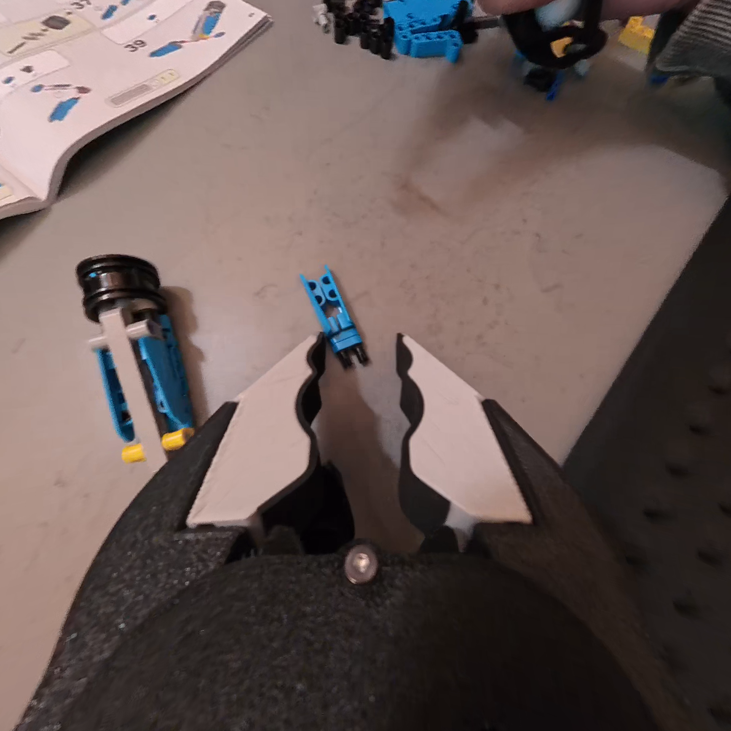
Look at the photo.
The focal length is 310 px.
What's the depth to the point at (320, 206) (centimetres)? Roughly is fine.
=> ~17 centimetres
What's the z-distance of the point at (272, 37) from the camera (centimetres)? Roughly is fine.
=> ~20 centimetres
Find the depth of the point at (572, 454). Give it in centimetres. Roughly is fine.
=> ~14 centimetres
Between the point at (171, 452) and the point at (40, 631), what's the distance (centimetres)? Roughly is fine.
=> ~8 centimetres
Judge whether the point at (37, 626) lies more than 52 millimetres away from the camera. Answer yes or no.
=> yes
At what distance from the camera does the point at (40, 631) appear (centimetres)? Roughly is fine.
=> ~12 centimetres
